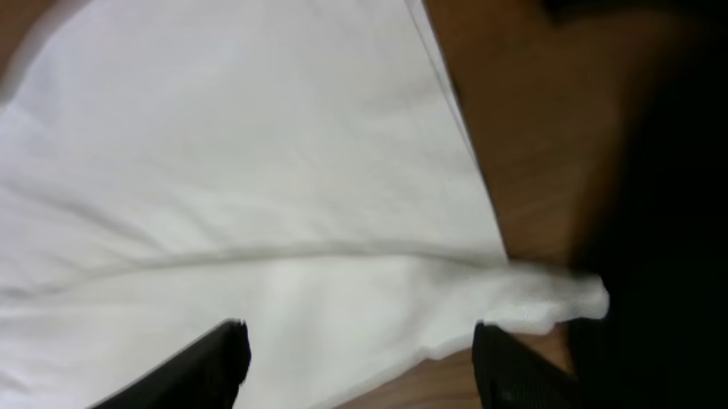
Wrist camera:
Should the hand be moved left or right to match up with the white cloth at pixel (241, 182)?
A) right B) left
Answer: B)
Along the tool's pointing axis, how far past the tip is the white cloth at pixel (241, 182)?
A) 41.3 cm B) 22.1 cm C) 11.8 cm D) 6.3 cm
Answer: B)
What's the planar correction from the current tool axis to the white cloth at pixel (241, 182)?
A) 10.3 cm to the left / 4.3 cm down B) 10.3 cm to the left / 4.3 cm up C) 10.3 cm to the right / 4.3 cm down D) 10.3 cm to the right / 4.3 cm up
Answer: A)
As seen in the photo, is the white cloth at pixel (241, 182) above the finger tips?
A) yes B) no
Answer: A)
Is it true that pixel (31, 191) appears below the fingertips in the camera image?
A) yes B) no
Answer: B)
